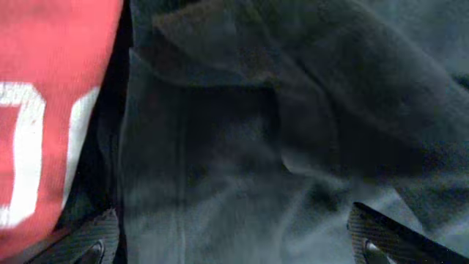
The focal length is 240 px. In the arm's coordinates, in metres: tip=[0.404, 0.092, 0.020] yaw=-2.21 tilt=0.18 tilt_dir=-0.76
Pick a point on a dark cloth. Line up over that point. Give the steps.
Dark cloth: at (242, 147)
Where the gripper would land: (232, 216)
Gap right in the image ≈ 0.004 m
Gap up in the image ≈ 0.028 m
Image right, in the arm's axes = (cos(yaw), sin(yaw)) = (cos(-2.21), sin(-2.21)) = (-0.597, -0.803)
Image up, in the arm's axes = (-sin(yaw), cos(yaw)) = (0.803, -0.597)
Move = gap right × image right + gap up × image up = 0.004 × (-0.597, -0.803) + 0.028 × (0.803, -0.597) = (0.020, -0.020) m
New position = tip + move = (0.404, 0.092) + (0.020, -0.020) = (0.424, 0.072) m
Distance to move = √(0.020² + (-0.020)²) = 0.028 m
Already lined up (within 0.02 m)? 0.028 ≥ 0.02, so no
